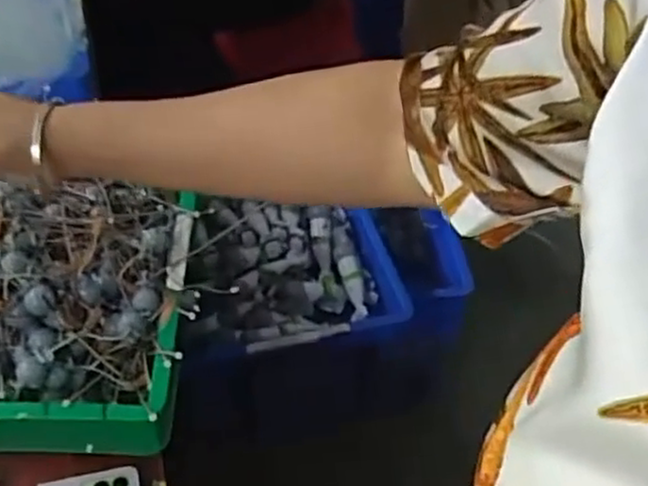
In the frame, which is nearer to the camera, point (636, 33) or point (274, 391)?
point (636, 33)

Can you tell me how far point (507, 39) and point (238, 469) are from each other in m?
1.068

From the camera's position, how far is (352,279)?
44.86 inches

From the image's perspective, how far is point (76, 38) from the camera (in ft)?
3.157

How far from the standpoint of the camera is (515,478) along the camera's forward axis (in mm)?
236

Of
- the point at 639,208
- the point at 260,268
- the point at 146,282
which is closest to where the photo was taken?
the point at 639,208

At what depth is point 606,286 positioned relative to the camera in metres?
0.217

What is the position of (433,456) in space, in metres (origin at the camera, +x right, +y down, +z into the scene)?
(0.203, 0.398, 1.337)

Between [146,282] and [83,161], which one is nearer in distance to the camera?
[83,161]

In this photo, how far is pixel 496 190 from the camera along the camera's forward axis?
35.8cm

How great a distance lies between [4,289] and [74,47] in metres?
0.450

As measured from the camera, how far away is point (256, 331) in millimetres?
1064

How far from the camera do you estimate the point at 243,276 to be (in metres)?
1.123

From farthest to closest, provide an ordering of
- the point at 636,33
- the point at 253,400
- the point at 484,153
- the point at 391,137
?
the point at 253,400, the point at 391,137, the point at 484,153, the point at 636,33

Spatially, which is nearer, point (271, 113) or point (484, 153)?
point (484, 153)

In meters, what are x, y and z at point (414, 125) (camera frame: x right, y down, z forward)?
(0.046, -0.060, 0.376)

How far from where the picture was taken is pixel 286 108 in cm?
42.8

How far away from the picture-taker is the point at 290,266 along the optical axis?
44.73 inches

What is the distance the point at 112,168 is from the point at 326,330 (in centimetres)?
61.5

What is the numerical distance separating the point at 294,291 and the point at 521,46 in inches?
33.44

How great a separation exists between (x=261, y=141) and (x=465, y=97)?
143 mm

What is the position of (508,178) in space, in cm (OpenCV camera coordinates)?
(8.5, -2.9, 34.2)

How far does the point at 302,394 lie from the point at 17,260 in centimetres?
74.4
